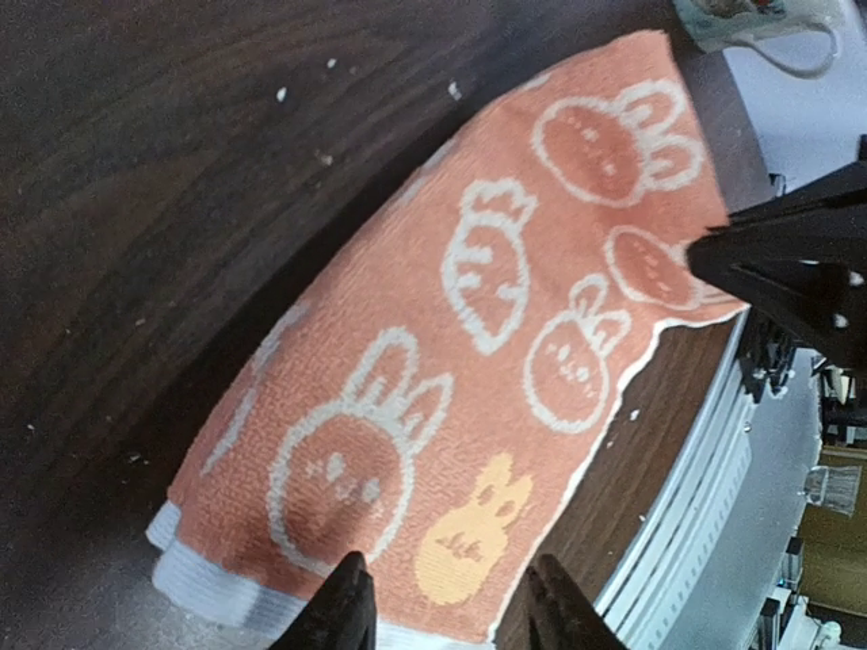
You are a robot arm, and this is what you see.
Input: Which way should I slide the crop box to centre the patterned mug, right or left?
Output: Right.
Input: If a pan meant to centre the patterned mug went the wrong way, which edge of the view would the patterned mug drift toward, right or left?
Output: Right.
